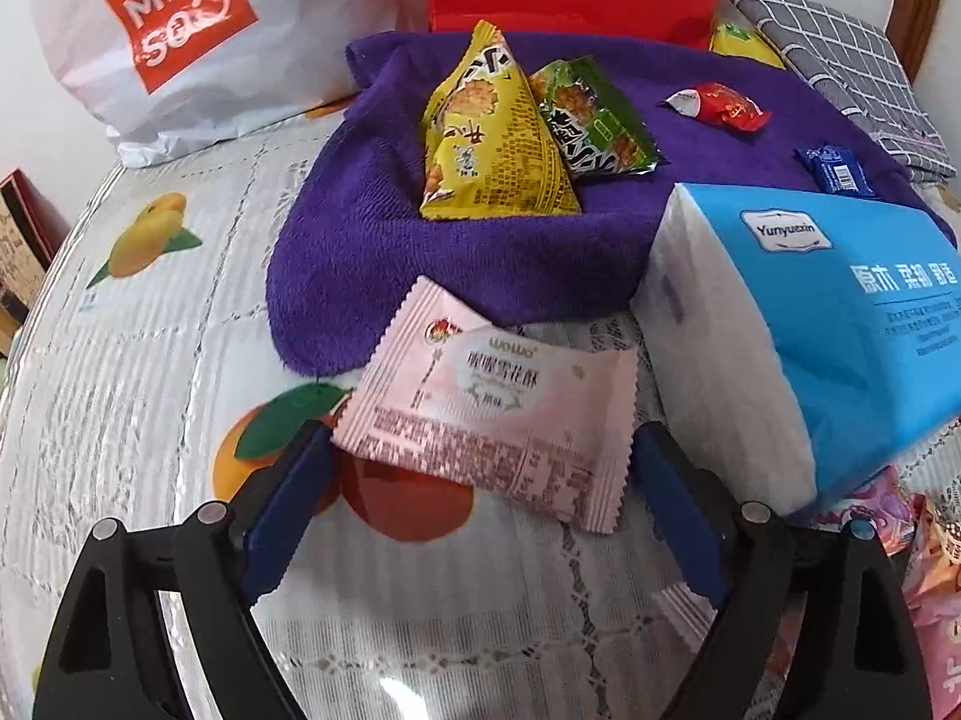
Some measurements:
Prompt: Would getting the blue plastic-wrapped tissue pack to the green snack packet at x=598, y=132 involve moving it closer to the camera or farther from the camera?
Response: Farther.

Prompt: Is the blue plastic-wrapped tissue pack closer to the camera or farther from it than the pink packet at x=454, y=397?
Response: Closer.

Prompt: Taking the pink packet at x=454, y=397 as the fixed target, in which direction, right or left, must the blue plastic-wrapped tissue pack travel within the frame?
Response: Left.

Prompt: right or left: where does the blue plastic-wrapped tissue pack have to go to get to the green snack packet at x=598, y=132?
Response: Left.

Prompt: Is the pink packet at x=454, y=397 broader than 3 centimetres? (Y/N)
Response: Y.

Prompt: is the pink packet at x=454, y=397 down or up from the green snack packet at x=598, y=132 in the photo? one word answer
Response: Down.

